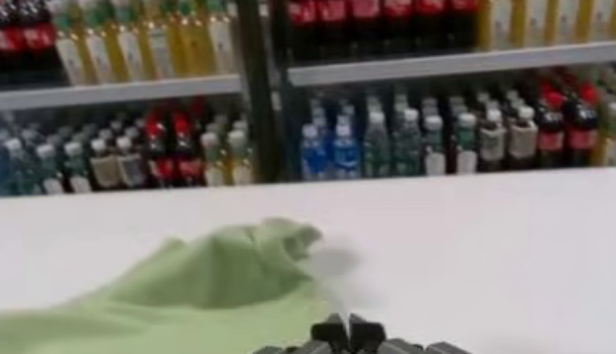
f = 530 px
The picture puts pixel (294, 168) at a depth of 4.3 ft.
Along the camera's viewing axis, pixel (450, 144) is 4.3 ft out.
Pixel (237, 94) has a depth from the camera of 4.8 ft.
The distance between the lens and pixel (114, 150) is 4.5 ft.
